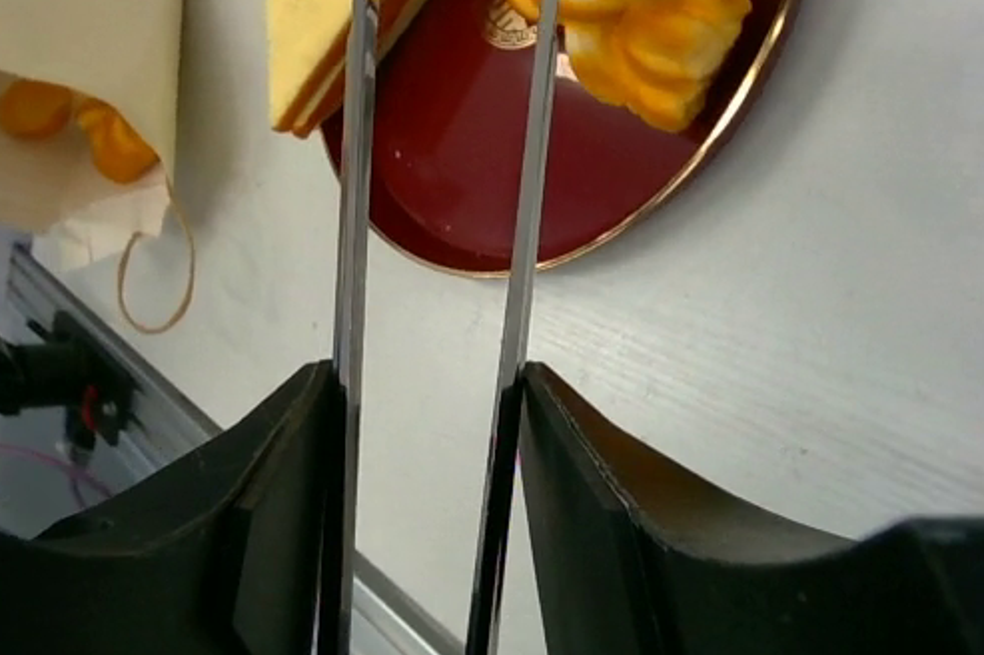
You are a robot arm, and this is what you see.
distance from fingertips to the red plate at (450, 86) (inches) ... 12
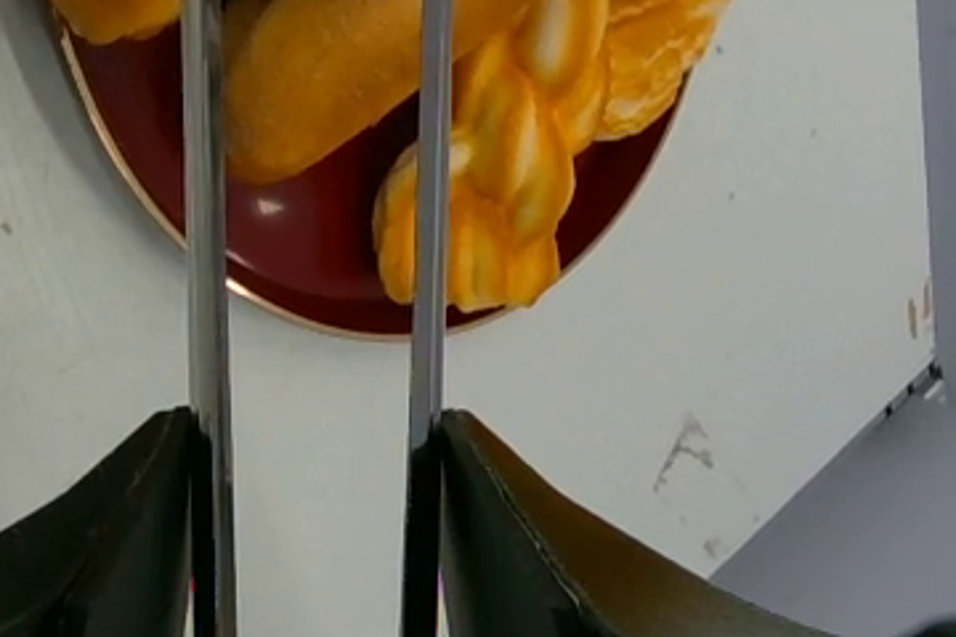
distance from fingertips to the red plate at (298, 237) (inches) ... 9
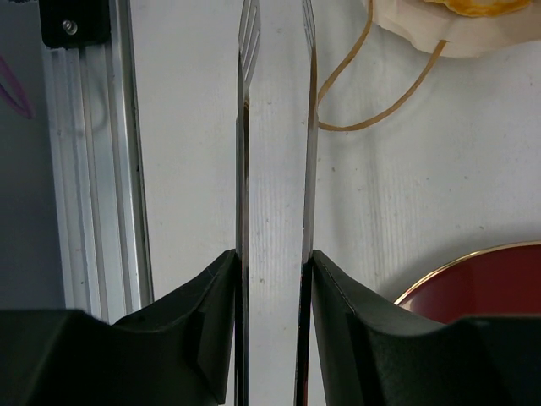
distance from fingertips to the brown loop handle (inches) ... 8
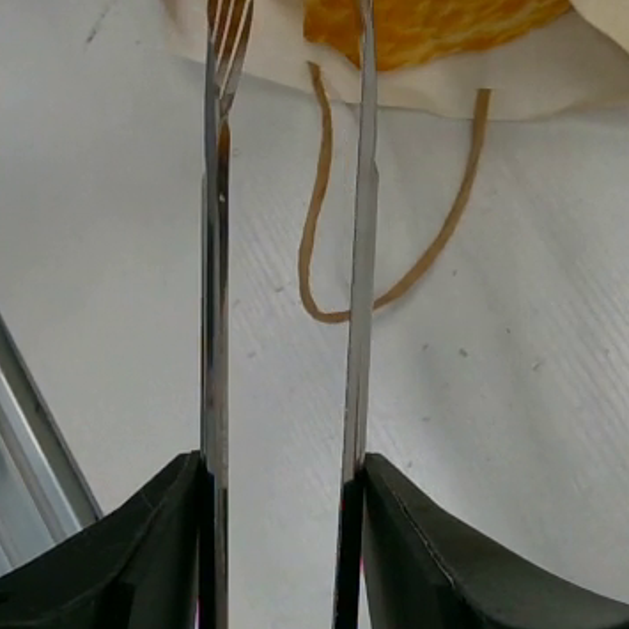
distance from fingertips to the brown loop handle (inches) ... 6
